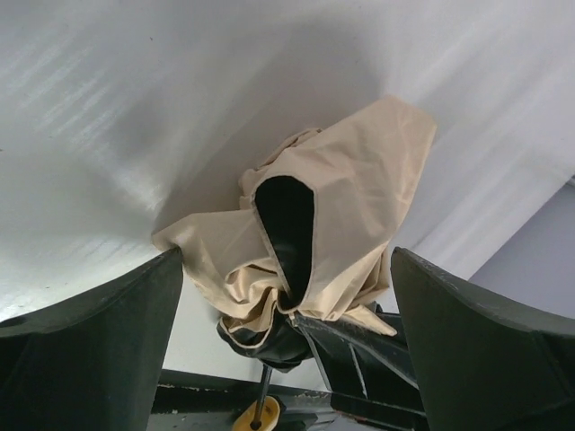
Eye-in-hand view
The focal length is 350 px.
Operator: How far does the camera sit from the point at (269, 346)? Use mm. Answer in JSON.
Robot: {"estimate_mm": 179}
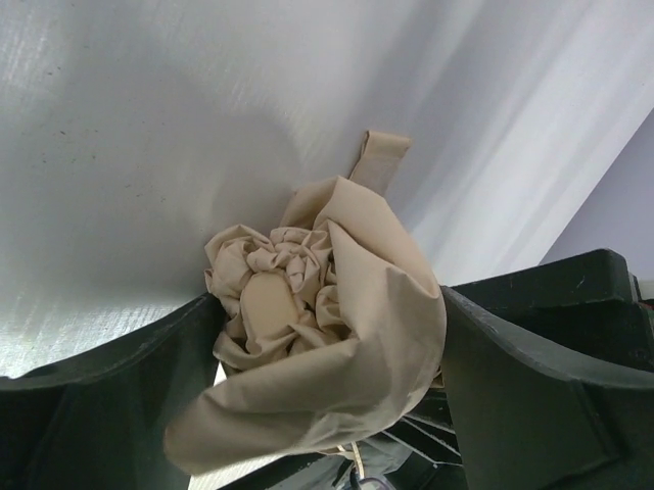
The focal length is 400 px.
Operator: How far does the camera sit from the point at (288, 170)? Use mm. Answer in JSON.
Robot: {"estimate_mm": 140}
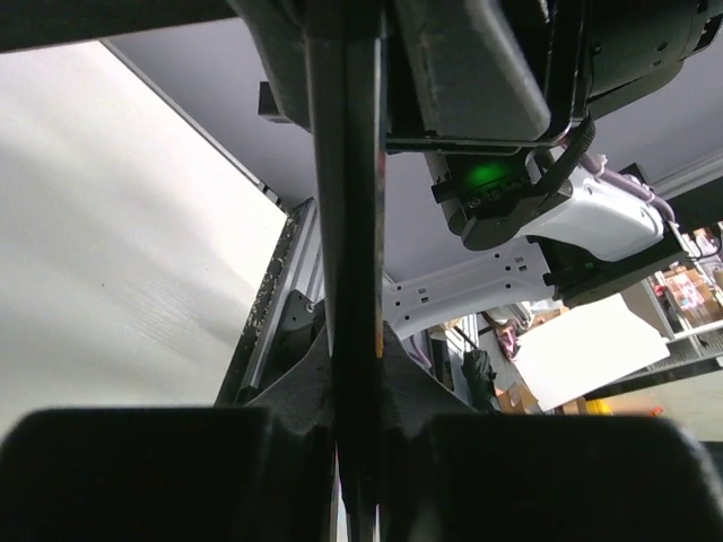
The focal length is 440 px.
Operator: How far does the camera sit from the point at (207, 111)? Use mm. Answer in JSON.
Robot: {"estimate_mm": 659}
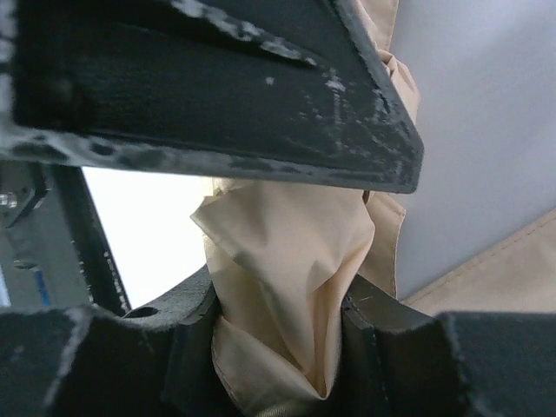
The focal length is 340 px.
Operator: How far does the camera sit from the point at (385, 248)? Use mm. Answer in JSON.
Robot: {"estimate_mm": 146}
